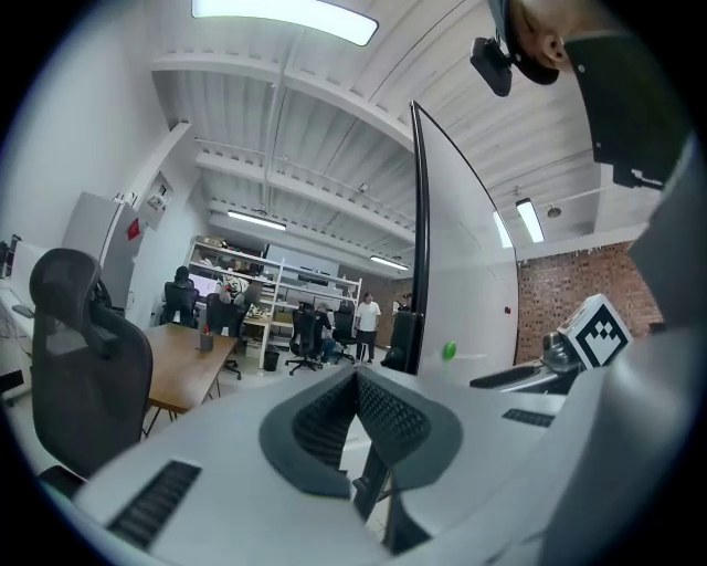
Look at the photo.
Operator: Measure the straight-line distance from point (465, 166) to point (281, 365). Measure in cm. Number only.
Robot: 344.0
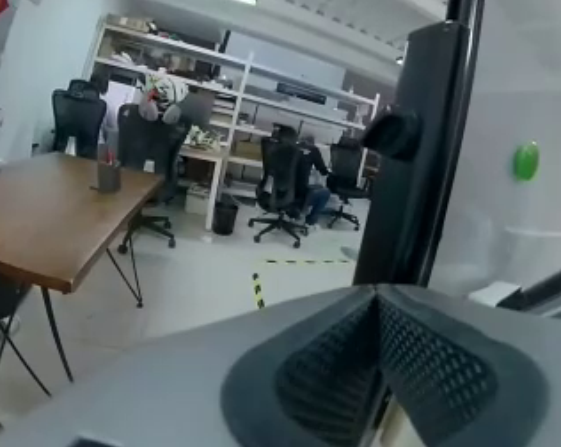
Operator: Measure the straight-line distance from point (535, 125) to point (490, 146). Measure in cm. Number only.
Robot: 7.9
